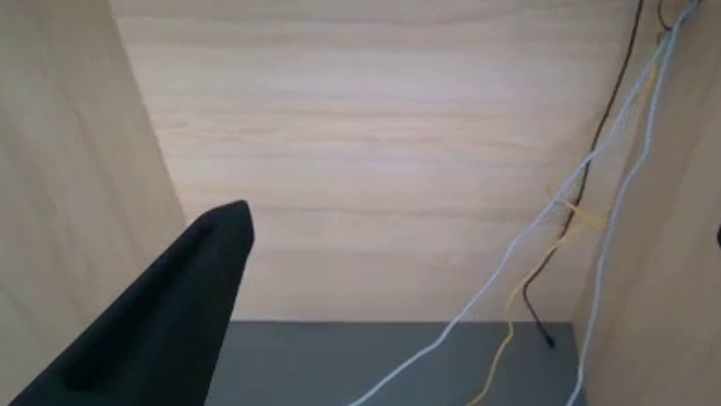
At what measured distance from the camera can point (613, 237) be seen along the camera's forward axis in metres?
1.034

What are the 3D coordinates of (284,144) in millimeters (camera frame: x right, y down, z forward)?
(-115, -89, 1032)

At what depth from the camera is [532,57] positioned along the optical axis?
0.884 m

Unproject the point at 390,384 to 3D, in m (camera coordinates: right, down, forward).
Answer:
(0.066, 0.368, 1.215)

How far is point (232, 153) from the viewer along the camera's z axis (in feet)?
3.451

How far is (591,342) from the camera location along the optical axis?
113.8 centimetres

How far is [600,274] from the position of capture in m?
1.097

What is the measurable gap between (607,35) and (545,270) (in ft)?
1.612

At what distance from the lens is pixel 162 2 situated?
890 mm

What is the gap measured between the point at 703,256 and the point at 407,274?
0.610 metres

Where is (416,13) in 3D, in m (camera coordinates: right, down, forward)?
(0.081, -0.254, 0.862)

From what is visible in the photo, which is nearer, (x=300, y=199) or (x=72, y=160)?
(x=72, y=160)

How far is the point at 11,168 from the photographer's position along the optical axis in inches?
27.58

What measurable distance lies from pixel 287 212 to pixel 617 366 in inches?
25.12

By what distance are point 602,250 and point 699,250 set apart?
0.365m

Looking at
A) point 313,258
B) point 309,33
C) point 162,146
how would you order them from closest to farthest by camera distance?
point 309,33
point 162,146
point 313,258

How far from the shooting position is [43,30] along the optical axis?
0.761 metres

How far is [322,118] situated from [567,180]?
41.6 cm

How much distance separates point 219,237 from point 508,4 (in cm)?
80.0

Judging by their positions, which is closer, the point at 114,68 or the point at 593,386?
the point at 114,68

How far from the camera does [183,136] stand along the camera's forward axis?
40.80 inches

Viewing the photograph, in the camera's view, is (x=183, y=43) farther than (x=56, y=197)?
Yes

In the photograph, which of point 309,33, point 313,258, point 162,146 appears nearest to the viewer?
point 309,33
